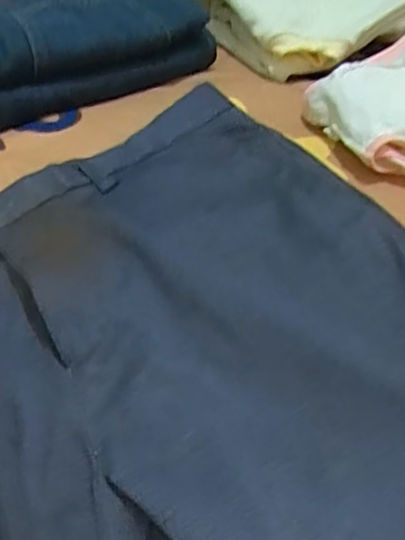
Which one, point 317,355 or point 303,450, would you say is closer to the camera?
point 303,450

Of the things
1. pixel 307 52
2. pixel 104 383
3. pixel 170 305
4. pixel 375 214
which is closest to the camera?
pixel 104 383

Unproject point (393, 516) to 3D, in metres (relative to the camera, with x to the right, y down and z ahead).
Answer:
(0.098, 0.126, 0.288)

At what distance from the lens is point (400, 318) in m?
0.38

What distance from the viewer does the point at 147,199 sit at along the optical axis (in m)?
0.45

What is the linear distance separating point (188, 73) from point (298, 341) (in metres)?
0.39

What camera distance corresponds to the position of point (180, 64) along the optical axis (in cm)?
63.4

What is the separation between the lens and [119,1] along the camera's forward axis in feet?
2.00

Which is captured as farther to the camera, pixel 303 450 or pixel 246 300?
pixel 246 300

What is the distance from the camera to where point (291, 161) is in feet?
1.63

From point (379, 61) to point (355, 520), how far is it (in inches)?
19.11

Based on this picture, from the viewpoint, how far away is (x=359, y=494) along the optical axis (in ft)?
0.96

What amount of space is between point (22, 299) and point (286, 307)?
18.3 cm

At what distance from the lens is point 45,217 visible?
44.2 centimetres

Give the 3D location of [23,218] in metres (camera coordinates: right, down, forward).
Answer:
(-0.140, -0.040, 0.444)

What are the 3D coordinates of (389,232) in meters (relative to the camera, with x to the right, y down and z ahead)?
(0.139, -0.027, 0.437)

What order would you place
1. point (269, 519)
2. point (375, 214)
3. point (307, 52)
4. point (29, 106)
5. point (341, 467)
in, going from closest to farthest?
point (269, 519), point (341, 467), point (375, 214), point (29, 106), point (307, 52)

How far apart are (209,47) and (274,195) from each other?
0.26m

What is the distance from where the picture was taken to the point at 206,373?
13.69 inches

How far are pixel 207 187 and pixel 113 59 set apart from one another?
0.21 m

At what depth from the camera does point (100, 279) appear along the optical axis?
0.38 metres

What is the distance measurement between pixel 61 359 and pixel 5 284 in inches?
3.50

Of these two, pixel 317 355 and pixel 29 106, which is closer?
pixel 317 355
